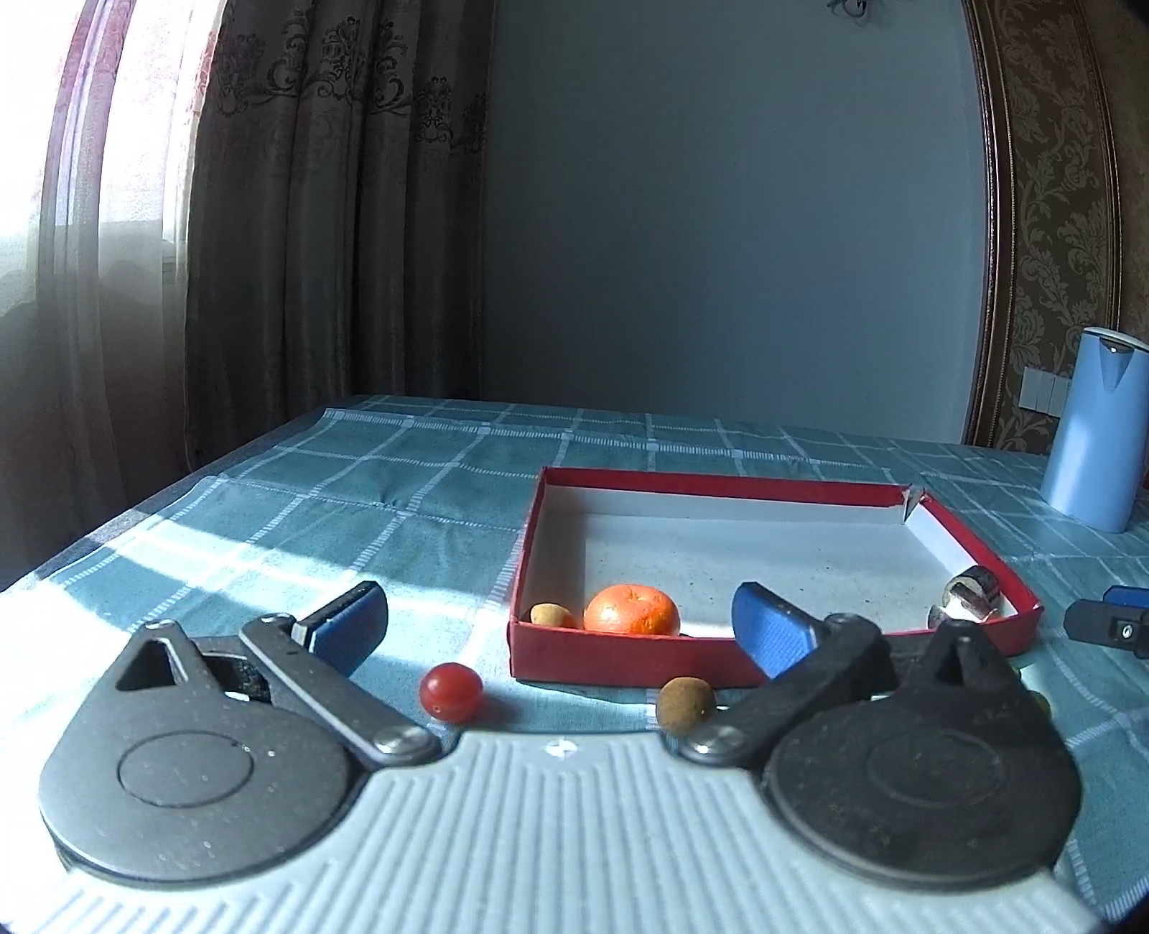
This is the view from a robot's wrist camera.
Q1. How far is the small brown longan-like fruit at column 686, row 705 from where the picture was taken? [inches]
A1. 7.5 in.

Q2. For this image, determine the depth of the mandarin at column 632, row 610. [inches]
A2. 9.1 in.

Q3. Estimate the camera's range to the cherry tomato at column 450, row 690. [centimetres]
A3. 19.3 cm.

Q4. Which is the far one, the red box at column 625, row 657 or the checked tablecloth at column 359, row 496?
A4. The checked tablecloth.

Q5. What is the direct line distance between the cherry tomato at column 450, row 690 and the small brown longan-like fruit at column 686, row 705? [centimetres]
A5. 9.3 cm.

